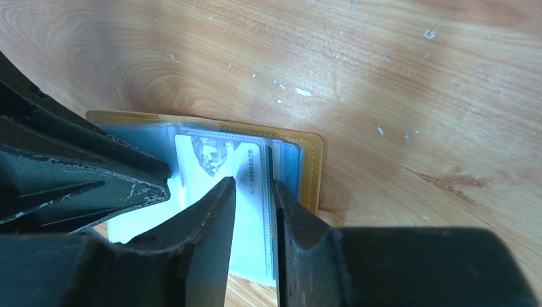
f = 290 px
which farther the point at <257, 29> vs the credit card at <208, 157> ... The credit card at <208, 157>
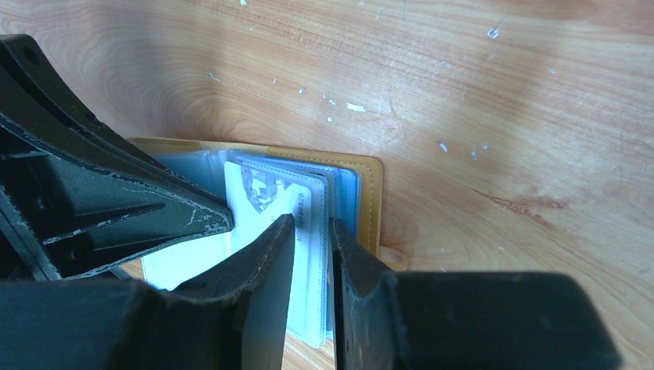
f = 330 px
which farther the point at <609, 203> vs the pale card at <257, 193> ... The pale card at <257, 193>
